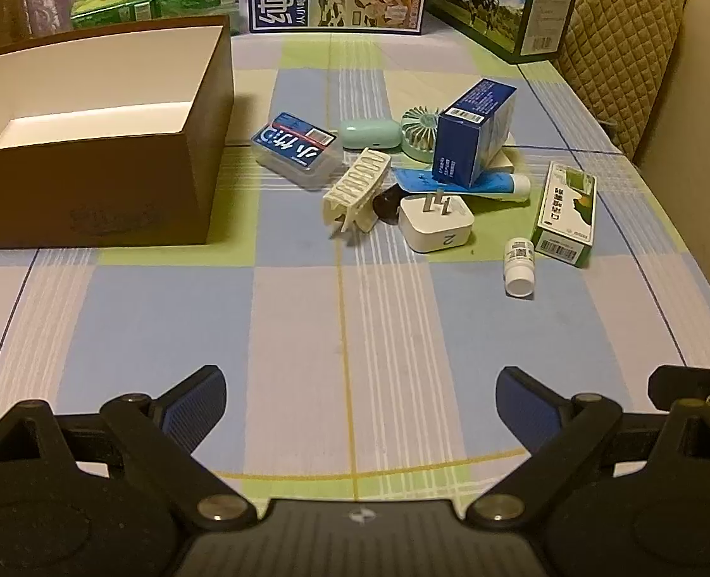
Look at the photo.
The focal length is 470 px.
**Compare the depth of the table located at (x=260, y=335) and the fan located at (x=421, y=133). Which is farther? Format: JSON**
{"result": "fan"}

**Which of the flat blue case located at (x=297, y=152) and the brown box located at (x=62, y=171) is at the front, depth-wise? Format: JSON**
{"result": "brown box"}

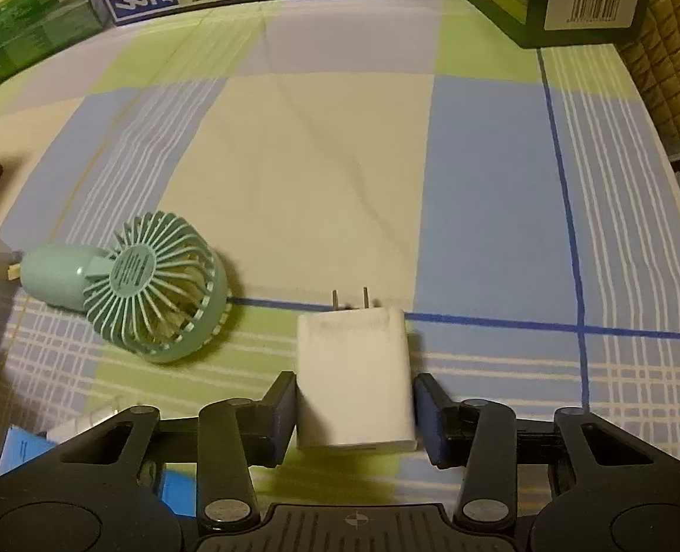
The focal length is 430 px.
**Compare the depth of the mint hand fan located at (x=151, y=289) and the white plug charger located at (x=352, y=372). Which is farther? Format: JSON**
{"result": "mint hand fan"}

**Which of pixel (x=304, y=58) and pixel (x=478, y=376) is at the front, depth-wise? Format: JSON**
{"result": "pixel (x=478, y=376)"}

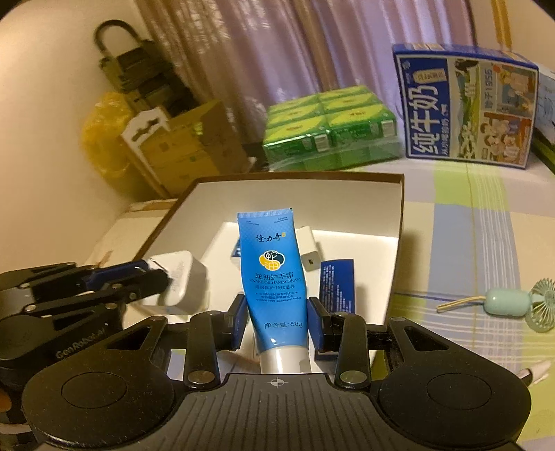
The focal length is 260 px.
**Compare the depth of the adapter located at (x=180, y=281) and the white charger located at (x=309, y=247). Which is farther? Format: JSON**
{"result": "white charger"}

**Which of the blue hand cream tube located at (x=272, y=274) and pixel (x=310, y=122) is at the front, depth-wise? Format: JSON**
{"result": "blue hand cream tube located at (x=272, y=274)"}

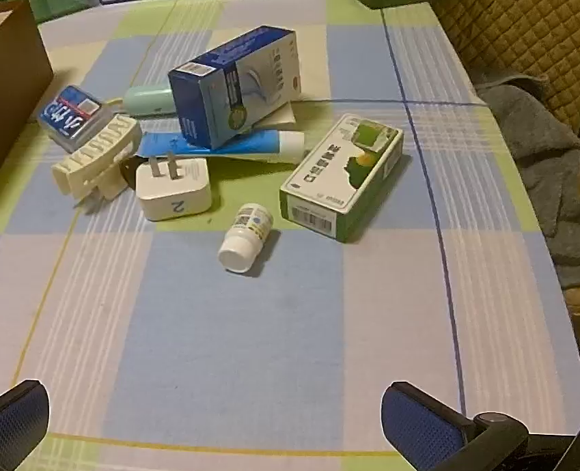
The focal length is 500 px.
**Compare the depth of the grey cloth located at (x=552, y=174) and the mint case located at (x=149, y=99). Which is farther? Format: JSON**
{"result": "grey cloth"}

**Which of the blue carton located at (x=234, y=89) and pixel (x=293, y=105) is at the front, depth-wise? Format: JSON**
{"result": "blue carton located at (x=234, y=89)"}

